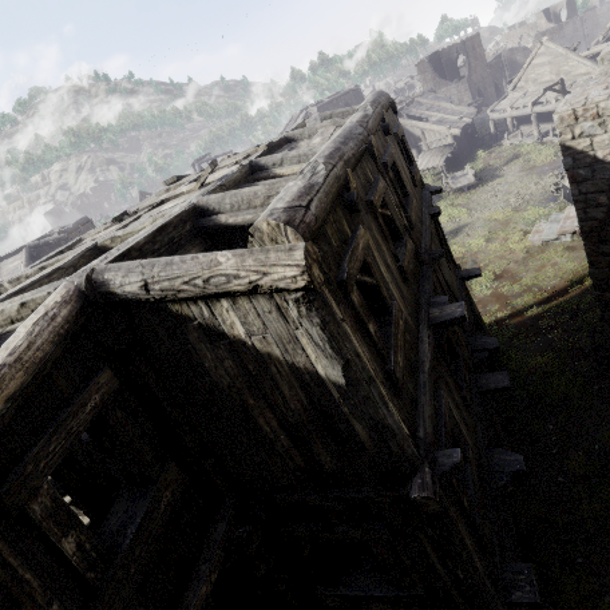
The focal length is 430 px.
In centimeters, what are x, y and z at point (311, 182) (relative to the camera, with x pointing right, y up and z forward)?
(6, 134, 456)

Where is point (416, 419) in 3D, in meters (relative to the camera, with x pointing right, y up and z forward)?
(1.27, -1.29, 5.03)

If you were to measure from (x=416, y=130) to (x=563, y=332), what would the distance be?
2693 cm

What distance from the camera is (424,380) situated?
5.52 metres

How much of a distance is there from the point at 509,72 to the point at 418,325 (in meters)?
83.8

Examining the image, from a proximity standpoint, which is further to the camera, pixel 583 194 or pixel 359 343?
pixel 583 194

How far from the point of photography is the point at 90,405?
4.02 meters

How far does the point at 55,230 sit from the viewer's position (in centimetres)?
2851

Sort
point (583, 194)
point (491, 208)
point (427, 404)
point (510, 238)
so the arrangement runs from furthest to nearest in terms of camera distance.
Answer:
point (491, 208) > point (510, 238) > point (583, 194) > point (427, 404)

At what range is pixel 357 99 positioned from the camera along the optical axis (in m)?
49.5

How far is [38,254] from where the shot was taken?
26050 millimetres

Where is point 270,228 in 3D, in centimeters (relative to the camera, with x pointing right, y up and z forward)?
(-30, 66, 362)

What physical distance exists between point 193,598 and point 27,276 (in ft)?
20.5

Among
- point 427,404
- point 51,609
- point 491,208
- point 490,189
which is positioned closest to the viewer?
point 51,609

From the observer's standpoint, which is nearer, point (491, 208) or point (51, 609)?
point (51, 609)

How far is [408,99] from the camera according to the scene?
41790mm

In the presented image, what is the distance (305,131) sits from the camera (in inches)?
369

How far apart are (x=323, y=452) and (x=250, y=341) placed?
4.47ft

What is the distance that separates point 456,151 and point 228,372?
36.0 metres

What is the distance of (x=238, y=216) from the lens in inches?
222

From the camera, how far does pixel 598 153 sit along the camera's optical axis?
8.91 m

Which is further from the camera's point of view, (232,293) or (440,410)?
(440,410)

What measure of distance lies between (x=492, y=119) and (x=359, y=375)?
1481 inches
